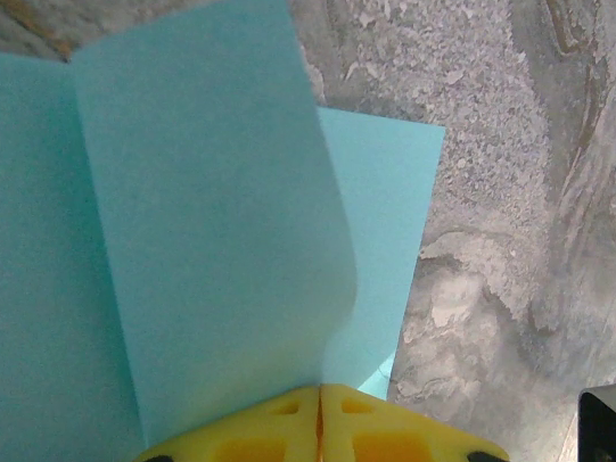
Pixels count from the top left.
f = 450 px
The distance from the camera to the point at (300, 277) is 79 millimetres.
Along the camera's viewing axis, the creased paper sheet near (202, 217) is 64 millimetres out.
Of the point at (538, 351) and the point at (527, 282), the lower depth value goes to the point at (527, 282).
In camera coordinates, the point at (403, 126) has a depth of 89 millimetres.
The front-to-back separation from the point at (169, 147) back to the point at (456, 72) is 39 millimetres.
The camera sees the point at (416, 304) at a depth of 109 millimetres.
